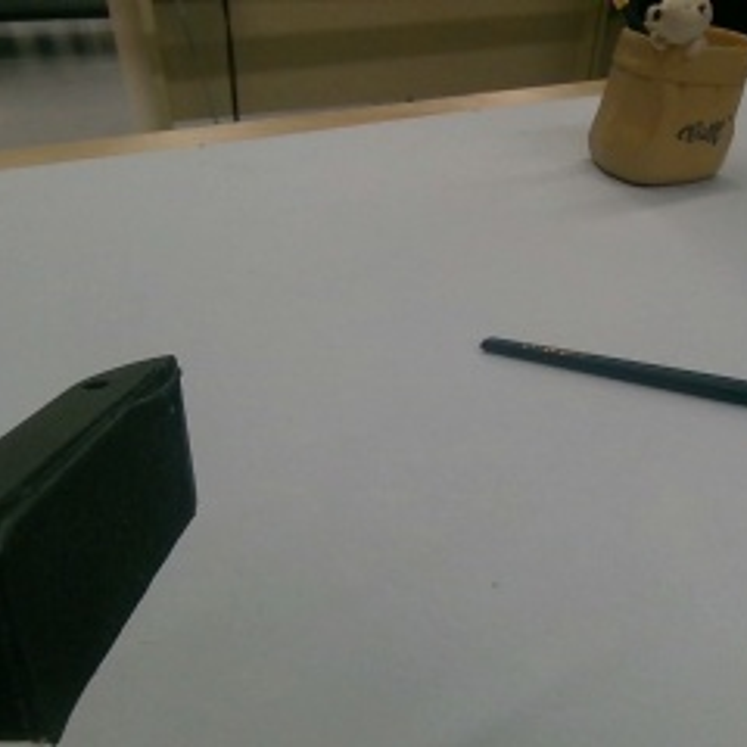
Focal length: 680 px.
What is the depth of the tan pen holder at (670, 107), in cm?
38.9
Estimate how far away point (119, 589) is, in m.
0.074
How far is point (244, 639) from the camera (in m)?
0.160
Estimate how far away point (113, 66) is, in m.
2.979
